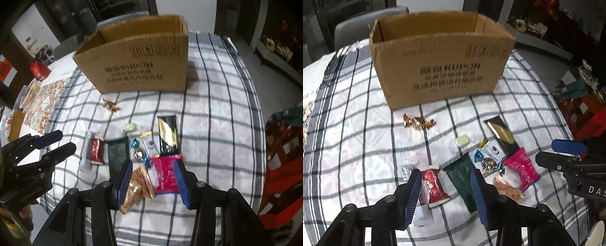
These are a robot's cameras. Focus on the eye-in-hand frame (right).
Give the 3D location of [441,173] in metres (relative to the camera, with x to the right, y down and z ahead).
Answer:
(-0.021, 0.081, 0.215)

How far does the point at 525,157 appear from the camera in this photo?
0.742 feet

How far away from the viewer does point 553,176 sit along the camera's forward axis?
23.5cm

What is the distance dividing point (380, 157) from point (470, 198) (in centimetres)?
16.4

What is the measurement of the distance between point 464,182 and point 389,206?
0.516 feet

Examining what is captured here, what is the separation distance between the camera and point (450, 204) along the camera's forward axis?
0.625 ft

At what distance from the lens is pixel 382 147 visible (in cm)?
22.1

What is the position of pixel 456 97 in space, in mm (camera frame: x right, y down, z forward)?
(4, -53, 286)

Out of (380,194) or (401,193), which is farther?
(380,194)

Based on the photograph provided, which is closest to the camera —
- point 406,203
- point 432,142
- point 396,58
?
point 406,203

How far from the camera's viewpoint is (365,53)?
1.179 feet

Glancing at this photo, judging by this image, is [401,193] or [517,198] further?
[517,198]

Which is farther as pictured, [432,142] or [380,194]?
[432,142]

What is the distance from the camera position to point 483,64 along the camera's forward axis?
8.76 inches

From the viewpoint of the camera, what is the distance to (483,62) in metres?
0.22

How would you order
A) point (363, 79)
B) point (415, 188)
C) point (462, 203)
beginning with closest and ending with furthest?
point (415, 188) < point (462, 203) < point (363, 79)

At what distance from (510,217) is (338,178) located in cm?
27.2

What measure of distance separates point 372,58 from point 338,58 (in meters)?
0.41

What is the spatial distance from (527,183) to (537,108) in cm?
20.9

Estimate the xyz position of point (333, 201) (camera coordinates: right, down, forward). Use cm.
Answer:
(-21.5, 13.4, 15.0)

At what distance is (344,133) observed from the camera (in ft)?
0.72

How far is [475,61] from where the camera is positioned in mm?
213

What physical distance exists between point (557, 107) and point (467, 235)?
409 millimetres
